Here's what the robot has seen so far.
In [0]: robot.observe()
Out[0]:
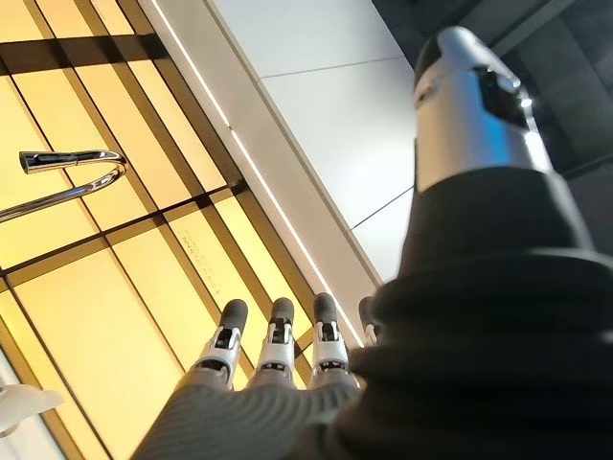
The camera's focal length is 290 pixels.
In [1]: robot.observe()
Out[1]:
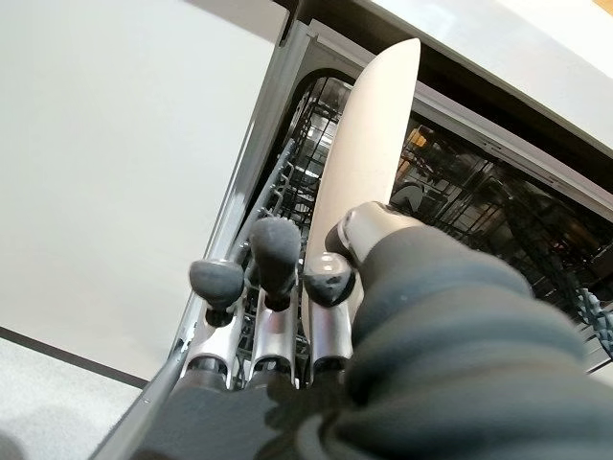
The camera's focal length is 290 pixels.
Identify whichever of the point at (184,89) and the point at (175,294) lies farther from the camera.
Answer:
The point at (175,294).
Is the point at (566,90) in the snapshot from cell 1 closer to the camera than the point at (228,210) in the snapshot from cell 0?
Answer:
Yes.
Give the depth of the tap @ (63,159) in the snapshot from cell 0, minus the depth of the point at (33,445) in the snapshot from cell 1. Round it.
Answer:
10 cm.
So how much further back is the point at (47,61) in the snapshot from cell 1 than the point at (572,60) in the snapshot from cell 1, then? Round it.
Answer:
6 cm.
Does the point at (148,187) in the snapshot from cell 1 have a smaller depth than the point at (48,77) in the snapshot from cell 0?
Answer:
Yes.
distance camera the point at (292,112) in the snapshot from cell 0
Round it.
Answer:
79 cm.
